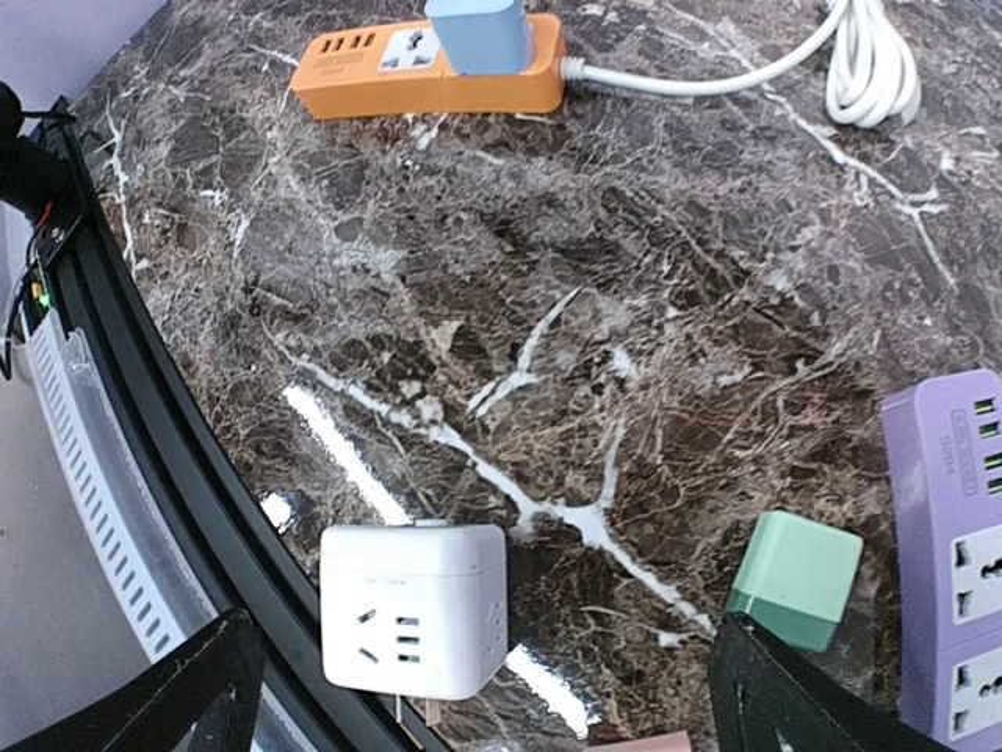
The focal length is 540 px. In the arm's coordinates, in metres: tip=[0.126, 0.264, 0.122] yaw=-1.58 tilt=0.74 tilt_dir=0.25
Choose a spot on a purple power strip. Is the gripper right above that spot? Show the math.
Purple power strip: at (941, 423)
Going straight down, the gripper lands at: (556, 581)
Gap right in the image ~ 0.154 m
Gap up in the image ~ 0.047 m
Image right, in the arm's axes = (cos(yaw), sin(yaw)) = (cos(-1.58), sin(-1.58)) = (-0.009, -1.000)
Image up, in the arm's axes = (-sin(yaw), cos(yaw)) = (1.000, -0.009)
Move = gap right * image right + gap up * image up = 0.154 * (-0.009, -1.000) + 0.047 * (1.000, -0.009) = (0.046, -0.154) m
Goal = tip + move = (0.126, 0.264) + (0.046, -0.154) = (0.172, 0.110) m
Length of the move = sqrt(0.046**2 + (-0.154)**2) = 0.161 m
Lined up (within 0.02 m)? 0.161 >= 0.02, so no
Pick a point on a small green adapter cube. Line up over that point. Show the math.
Small green adapter cube: at (799, 564)
Going straight down, the gripper lands at: (556, 581)
Gap right in the image ~ 0.090 m
Gap up in the image ~ 0.003 m
Image right, in the arm's axes = (cos(yaw), sin(yaw)) = (cos(-1.58), sin(-1.58)) = (-0.009, -1.000)
Image up, in the arm's axes = (-sin(yaw), cos(yaw)) = (1.000, -0.009)
Move = gap right * image right + gap up * image up = 0.090 * (-0.009, -1.000) + 0.003 * (1.000, -0.009) = (0.002, -0.090) m
Goal = tip + move = (0.126, 0.264) + (0.002, -0.090) = (0.128, 0.174) m
Length of the move = sqrt(0.002**2 + (-0.090)**2) = 0.090 m
Lined up already (within 0.02 m)? 0.090 >= 0.02, so no
